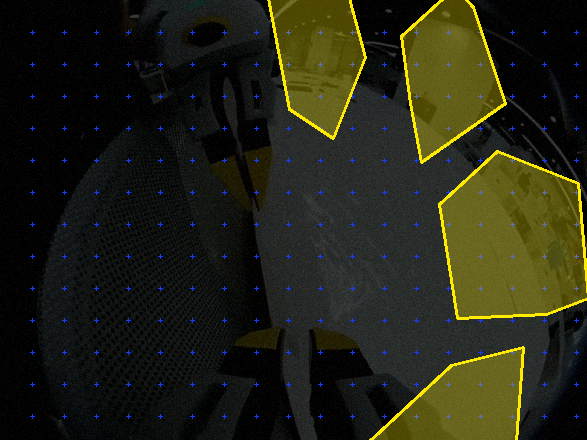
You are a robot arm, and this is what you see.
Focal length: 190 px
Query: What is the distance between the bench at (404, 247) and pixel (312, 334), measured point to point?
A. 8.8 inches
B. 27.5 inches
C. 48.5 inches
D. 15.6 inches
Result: A
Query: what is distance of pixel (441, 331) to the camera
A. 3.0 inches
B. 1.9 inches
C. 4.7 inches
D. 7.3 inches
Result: D
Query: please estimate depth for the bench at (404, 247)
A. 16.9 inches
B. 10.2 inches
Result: B
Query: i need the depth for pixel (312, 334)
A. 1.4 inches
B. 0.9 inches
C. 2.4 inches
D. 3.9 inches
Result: D
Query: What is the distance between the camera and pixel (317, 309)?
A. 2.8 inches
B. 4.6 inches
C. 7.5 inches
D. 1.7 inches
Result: C
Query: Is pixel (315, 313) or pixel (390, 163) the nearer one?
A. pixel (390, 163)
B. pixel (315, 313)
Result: B
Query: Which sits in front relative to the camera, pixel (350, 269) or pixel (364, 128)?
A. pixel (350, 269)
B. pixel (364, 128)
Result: A
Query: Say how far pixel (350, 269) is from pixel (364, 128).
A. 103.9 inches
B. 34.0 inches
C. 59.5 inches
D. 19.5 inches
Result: D
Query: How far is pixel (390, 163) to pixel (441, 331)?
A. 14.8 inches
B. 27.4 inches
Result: A
